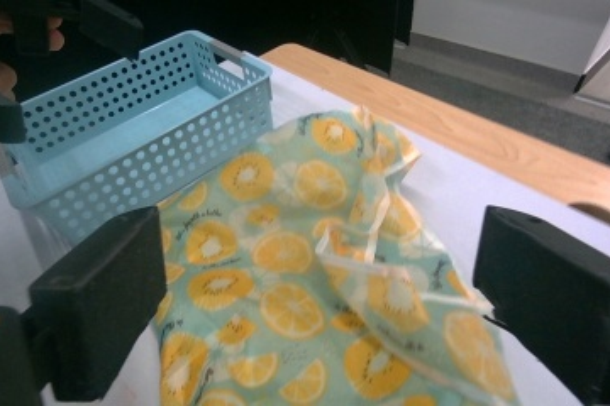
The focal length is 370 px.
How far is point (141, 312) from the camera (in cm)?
8.0
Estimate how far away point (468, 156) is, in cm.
42.3
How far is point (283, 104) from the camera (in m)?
0.52
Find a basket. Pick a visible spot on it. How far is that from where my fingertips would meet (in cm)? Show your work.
Where the fingertips would meet: at (314, 223), depth ≈ 11.2 cm
Basket: at (133, 129), depth ≈ 52.2 cm
Ahead = object depth - fingertip depth = 52.2 - 11.2 = 41.0 cm
Right of the fingertips ≈ -22.6 cm
Down from the fingertips ≈ -11.0 cm
Total distance = √(ahead² + right² + down²) = √(41.0² + (-22.6)² + (-11.0)²) = 48.1 cm
